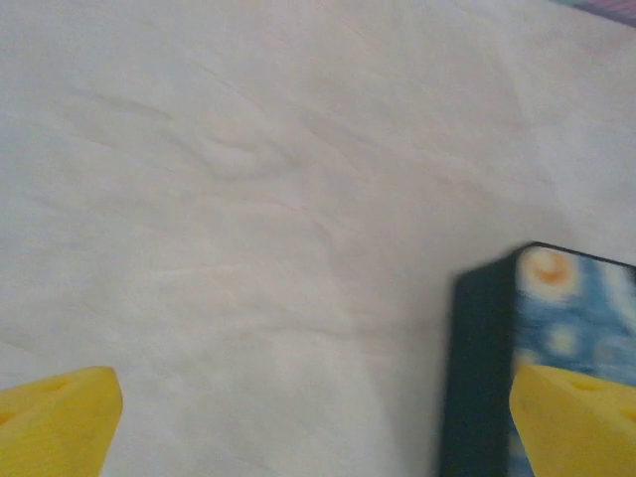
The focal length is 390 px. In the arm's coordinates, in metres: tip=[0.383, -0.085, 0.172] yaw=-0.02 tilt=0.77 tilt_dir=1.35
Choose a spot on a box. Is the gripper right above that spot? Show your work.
Box: pixel (576, 309)
Where the gripper would land: (263, 370)
Offset right in the picture ≈ 0.152 m
Offset up in the picture ≈ 0.030 m
Picture right, in the arm's axes = (cos(yaw), sin(yaw)) = (cos(-0.02), sin(-0.02)) = (1.000, -0.020)
Picture up, in the arm's axes = (-sin(yaw), cos(yaw)) = (0.020, 1.000)
Move = offset right · picture right + offset up · picture up = 0.152 · (1.000, -0.020) + 0.030 · (0.020, 1.000) = (0.153, 0.027) m
New position = tip + move = (0.383, -0.085) + (0.153, 0.027) = (0.536, -0.058) m
Length of the move = √(0.153² + 0.027²) = 0.155 m
Lined up (within 0.02 m)? 0.155 ≥ 0.02, so no
